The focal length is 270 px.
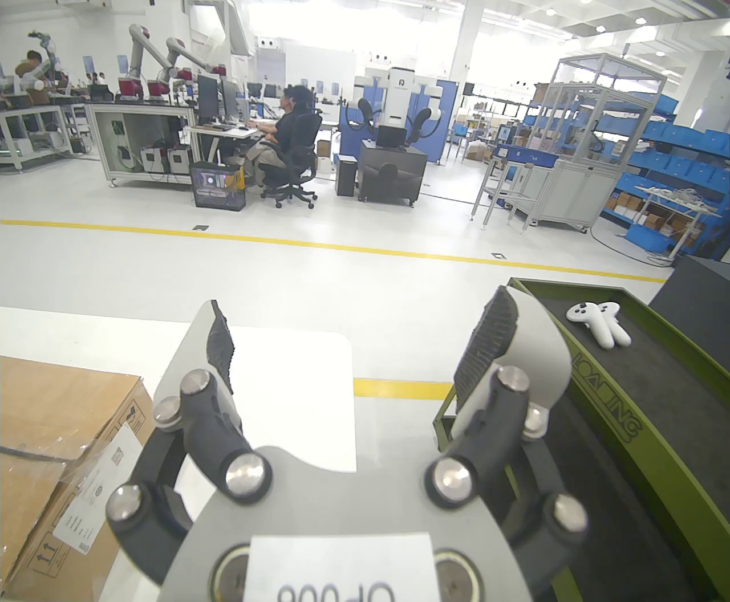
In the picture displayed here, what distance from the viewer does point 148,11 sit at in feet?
8.478

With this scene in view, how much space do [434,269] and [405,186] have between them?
121.3cm

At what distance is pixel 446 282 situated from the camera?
5.405ft

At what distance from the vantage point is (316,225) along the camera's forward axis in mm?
2017

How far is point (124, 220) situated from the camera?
66.01 inches

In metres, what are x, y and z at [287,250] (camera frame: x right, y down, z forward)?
(-0.413, -0.256, 1.673)

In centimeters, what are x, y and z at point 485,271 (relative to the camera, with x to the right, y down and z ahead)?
(89.3, -14.7, 184.5)

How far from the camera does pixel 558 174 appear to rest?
2.450 metres

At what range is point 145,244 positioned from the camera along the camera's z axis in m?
1.518

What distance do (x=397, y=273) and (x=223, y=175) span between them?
4.883 ft

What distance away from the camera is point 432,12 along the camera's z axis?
10.736ft

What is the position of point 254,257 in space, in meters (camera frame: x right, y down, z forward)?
(-0.578, -0.200, 1.561)

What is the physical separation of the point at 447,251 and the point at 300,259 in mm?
1045

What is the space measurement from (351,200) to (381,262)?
111.5 centimetres

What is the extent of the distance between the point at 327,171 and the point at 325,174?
0.039 metres

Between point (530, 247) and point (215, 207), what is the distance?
255.9 centimetres

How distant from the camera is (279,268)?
4.919 feet

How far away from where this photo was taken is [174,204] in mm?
2002
